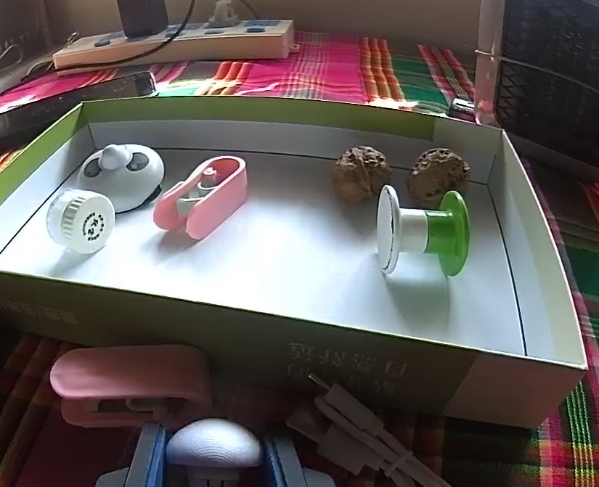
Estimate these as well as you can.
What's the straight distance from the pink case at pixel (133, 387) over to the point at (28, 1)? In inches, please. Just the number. 24.8
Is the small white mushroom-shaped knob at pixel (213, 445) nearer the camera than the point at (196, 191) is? Yes.
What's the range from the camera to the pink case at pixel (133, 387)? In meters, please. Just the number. 0.113
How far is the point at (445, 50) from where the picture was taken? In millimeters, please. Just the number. 472
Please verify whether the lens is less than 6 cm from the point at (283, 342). No.
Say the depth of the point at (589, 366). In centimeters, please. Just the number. 14.9
